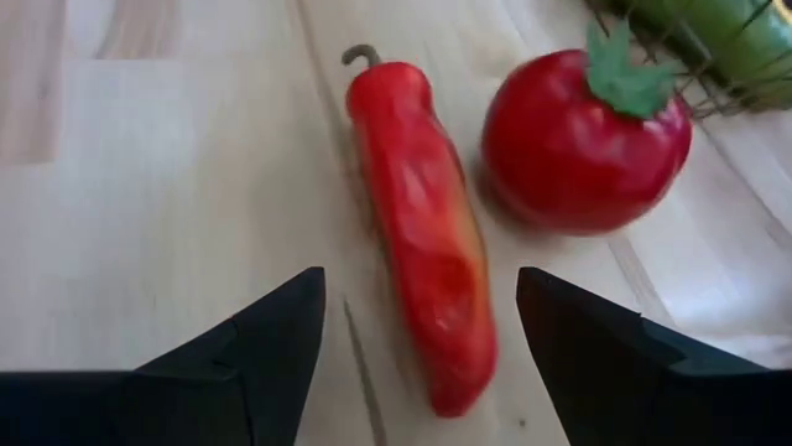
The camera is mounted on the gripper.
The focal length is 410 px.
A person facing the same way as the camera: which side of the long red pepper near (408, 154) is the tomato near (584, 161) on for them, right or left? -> Right
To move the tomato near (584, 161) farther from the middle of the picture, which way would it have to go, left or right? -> Right
